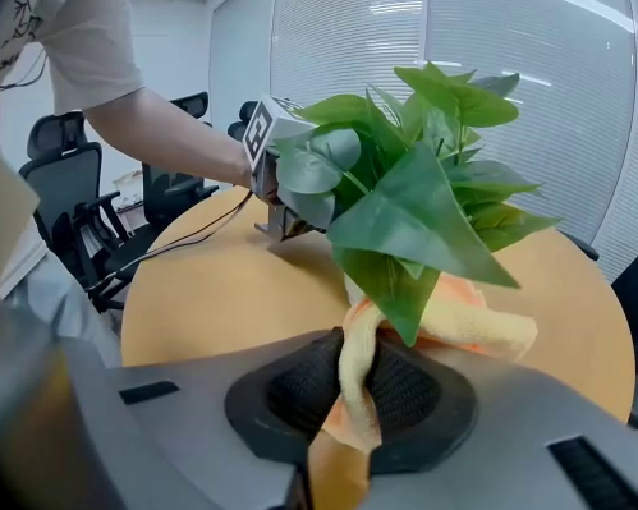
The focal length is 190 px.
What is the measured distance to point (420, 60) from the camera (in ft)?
1.869

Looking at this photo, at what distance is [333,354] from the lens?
0.320ft

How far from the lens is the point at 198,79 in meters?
1.487

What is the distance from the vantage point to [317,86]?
3.110ft

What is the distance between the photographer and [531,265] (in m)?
0.226

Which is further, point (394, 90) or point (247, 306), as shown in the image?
point (394, 90)

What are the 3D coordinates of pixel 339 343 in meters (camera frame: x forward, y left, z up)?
(0.103, -0.010, -0.049)

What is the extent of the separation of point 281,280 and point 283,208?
0.094 metres

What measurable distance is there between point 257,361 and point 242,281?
19.8 centimetres

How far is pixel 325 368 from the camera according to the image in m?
0.091

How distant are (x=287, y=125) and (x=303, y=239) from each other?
0.187 metres

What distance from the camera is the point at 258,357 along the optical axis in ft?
0.258

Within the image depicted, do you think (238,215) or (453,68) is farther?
(453,68)

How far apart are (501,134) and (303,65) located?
4.071 ft

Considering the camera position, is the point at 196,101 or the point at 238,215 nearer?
the point at 238,215

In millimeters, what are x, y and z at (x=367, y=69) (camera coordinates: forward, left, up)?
(737, -218, 984)

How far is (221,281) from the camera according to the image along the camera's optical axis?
0.856ft

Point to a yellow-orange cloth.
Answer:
(480, 321)
